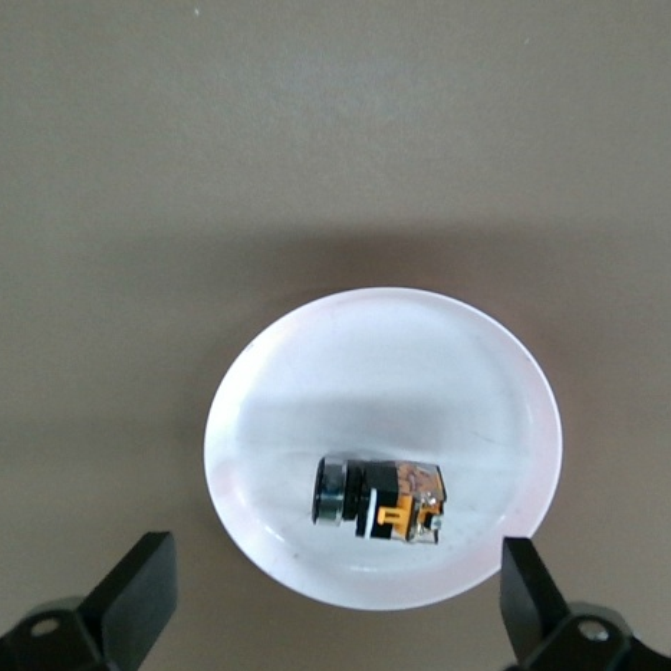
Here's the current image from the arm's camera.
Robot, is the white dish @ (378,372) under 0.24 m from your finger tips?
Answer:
Yes
